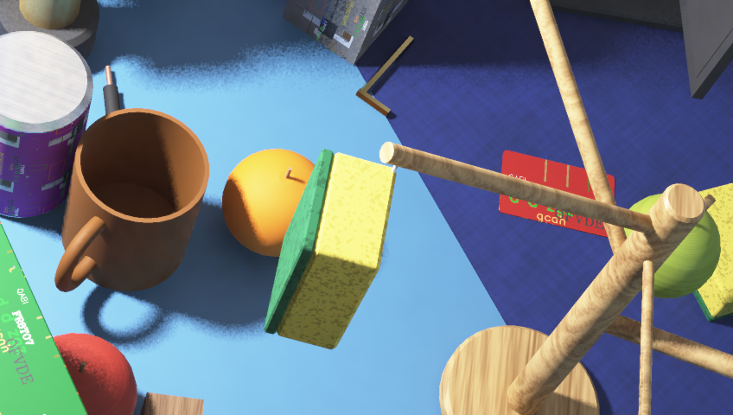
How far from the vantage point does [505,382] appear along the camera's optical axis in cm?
105.3

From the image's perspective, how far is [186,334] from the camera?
3.372ft

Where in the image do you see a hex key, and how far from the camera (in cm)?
[380, 74], 116.5 cm

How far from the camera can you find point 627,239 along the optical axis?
88.2 cm

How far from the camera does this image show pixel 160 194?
1069 millimetres

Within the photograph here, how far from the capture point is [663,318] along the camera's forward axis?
112.8cm

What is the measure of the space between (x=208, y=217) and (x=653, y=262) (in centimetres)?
33.3

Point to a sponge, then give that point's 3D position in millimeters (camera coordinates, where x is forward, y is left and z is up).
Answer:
(331, 249), at (727, 16, -19)

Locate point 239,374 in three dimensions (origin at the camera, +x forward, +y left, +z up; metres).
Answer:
(1.023, 0.081, -0.106)

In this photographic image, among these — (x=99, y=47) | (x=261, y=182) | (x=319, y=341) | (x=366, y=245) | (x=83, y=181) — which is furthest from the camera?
(x=99, y=47)

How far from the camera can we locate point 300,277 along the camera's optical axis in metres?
0.745

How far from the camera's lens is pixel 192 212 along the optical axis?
3.215 feet

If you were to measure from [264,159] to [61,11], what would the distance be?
17.0 cm

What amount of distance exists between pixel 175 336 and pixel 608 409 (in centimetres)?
29.5

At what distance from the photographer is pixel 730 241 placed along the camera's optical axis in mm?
1135

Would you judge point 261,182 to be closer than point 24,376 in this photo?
No

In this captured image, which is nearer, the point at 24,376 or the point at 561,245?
the point at 24,376

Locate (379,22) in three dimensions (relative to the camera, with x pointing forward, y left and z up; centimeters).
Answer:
(115.9, -1.0, 13.3)

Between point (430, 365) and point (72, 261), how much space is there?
25.2 cm
